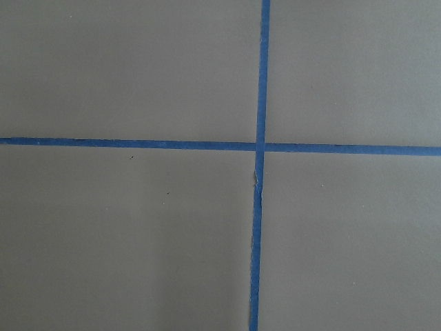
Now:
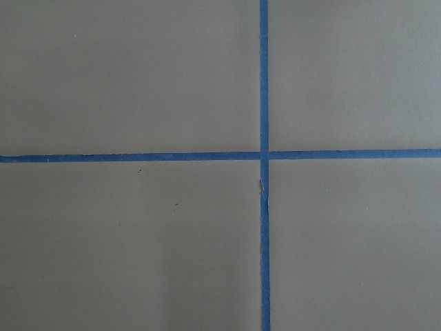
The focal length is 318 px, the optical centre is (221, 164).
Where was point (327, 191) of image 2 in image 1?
[323, 186]
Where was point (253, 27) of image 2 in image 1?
[255, 13]
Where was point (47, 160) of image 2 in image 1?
[38, 143]
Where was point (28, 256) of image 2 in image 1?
[15, 240]
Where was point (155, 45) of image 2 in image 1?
[152, 28]
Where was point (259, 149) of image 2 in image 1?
[255, 140]
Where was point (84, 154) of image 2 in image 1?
[75, 138]
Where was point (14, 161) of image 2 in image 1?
[4, 142]
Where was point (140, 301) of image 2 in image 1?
[126, 291]
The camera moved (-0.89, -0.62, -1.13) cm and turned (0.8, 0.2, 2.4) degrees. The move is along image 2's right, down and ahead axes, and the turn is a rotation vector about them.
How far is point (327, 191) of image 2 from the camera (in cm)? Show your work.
Same point in image 1: (323, 186)
Lens distortion: small
Without the rotation = (323, 186) rotated by (-0.8, -0.2, -2.4) degrees = (323, 186)
Shift in y = 186 - 191 = -5 px, too small to triangulate
Depth by eye ≈ 37.7 cm
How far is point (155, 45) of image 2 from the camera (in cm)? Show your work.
Same point in image 1: (152, 28)
Lens distortion: small
Without the rotation = (152, 28) rotated by (-0.8, -0.2, -2.4) degrees = (146, 36)
Shift in x = 146 - 155 = -9 px, too small to triangulate
Depth by eye ≈ 42.1 cm
